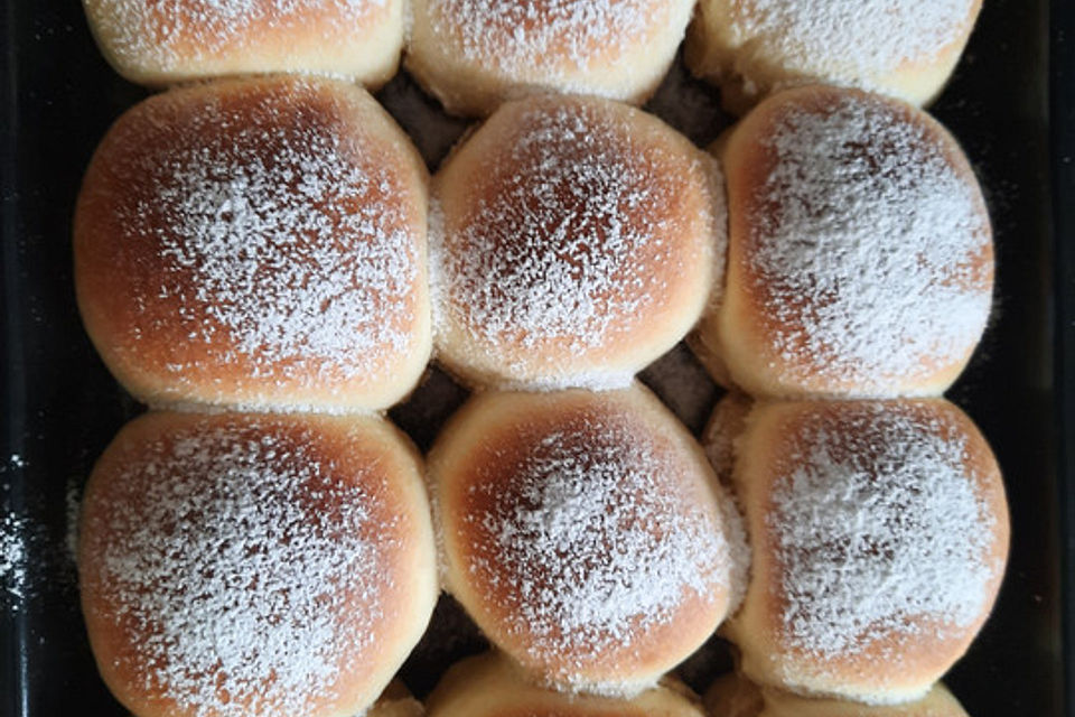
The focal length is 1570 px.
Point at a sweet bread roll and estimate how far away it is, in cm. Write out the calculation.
Position in the image: (255, 249)
Edge pixels: (77, 205), (427, 289)
Size in pixels = √((427 − 77)² + (289 − 205)²) = 360 px
Real size ≈ 8.2 cm
Distance from the camera = focal length × real size ÷ size in pixels = 1570 × 8.2 ÷ 360 = 35.8 cm
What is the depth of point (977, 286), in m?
0.383
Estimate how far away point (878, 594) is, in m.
0.373
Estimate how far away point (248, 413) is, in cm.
36.4
